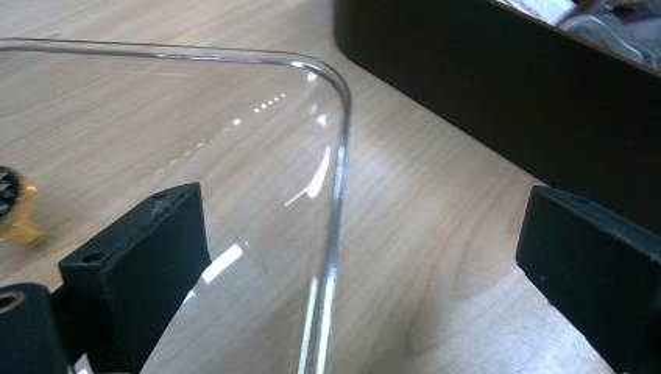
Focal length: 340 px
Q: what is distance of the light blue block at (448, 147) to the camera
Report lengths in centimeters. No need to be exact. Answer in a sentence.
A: I can't see the light blue block here.
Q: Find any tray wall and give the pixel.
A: (501, 94)
